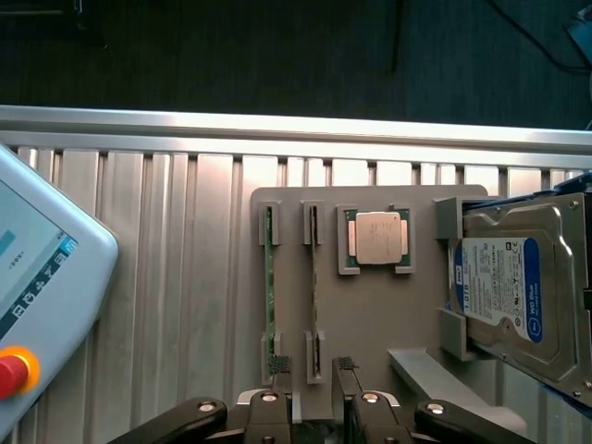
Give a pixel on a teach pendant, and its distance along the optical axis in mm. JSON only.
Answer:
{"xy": [36, 296], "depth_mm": 279}

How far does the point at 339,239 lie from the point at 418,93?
1.066 metres

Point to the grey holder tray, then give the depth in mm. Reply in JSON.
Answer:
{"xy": [370, 315], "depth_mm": 312}

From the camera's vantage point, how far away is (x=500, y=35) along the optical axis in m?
1.233

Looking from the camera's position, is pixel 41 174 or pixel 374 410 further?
pixel 41 174

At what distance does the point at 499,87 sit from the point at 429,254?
1170 millimetres

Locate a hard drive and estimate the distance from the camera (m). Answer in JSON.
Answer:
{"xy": [508, 296], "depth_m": 0.226}

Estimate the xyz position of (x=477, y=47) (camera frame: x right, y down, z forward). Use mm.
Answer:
(620, -607, 1224)

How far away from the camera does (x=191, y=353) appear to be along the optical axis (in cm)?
31.5

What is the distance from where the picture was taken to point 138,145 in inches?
12.66

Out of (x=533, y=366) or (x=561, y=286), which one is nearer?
(x=561, y=286)

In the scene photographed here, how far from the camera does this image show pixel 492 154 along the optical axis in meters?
0.329

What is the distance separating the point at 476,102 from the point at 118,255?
124.7cm

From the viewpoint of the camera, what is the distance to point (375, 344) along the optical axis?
0.312 meters

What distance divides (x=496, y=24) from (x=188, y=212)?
54.46 inches

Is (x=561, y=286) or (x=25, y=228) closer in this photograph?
(x=561, y=286)

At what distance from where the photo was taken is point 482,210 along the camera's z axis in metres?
0.257

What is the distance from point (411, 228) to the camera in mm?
304

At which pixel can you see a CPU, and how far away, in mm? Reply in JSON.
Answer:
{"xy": [377, 239], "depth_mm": 301}

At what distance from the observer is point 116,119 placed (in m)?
0.322

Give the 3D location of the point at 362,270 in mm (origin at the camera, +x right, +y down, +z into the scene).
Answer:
(57, 38, 313)
